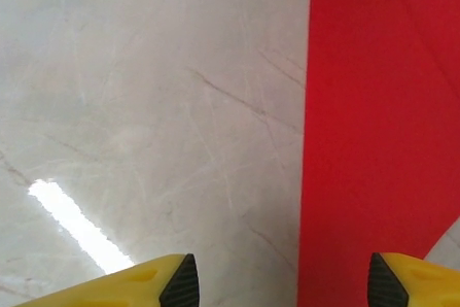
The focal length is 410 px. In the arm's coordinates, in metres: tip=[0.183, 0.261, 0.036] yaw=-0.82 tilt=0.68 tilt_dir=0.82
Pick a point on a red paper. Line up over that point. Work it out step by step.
Red paper: pixel (398, 159)
Where the gripper would land: (287, 260)
Offset right in the picture ≈ 0.034 m
Offset up in the picture ≈ 0.030 m
Picture right, in the arm's axes = (cos(yaw), sin(yaw)) = (cos(-0.82), sin(-0.82)) = (0.682, -0.731)
Picture up, in the arm's axes = (-sin(yaw), cos(yaw)) = (0.731, 0.682)
Move = offset right * picture right + offset up * picture up = 0.034 * (0.682, -0.731) + 0.030 * (0.731, 0.682) = (0.045, -0.004) m
Goal = tip + move = (0.183, 0.261) + (0.045, -0.004) = (0.228, 0.257) m
Distance to move = sqrt(0.045^2 + (-0.004)^2) = 0.045 m
Lined up before the move (within 0.02 m)? 0.045 >= 0.02, so no
